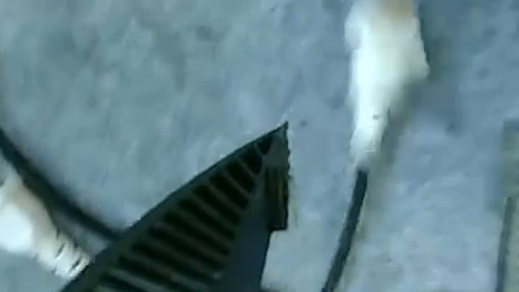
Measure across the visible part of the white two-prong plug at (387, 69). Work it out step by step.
Actual span ≈ 2.3 cm
Edge pixels: (349, 71), (428, 67)
Span in the image = sqrt((428 - 349)^2 + (71 - 67)^2) = 79 px
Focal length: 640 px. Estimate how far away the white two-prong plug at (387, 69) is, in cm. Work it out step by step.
Distance = focal length * actual span / span in the image = 640 * 2.3 / 79 = 18.6 cm
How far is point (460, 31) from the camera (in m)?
0.174
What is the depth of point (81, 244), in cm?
21.4
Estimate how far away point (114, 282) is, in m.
0.089
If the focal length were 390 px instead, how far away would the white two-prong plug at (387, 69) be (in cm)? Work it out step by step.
Distance = focal length * actual span / span in the image = 390 * 2.3 / 79 = 11.4 cm
